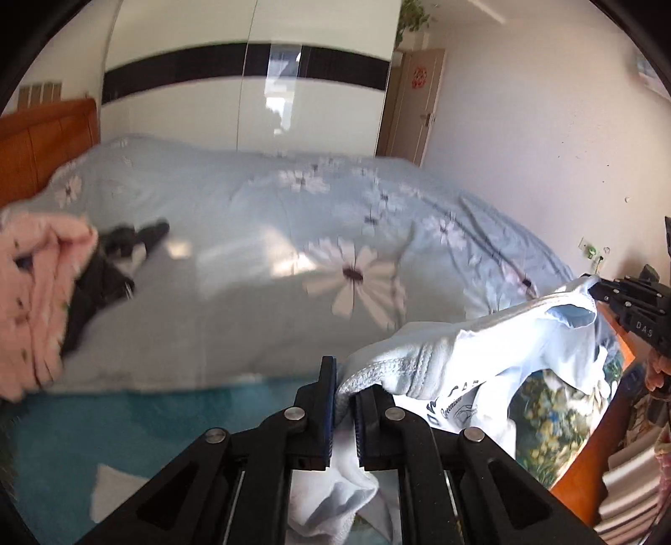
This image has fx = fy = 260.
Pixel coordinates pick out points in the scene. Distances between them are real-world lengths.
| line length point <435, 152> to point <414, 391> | 123.2in. |
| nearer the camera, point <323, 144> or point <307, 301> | Point <307, 301>. |
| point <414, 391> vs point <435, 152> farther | Point <435, 152>. |
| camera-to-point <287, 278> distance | 16.7in. |
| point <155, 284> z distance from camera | 14.5in. |
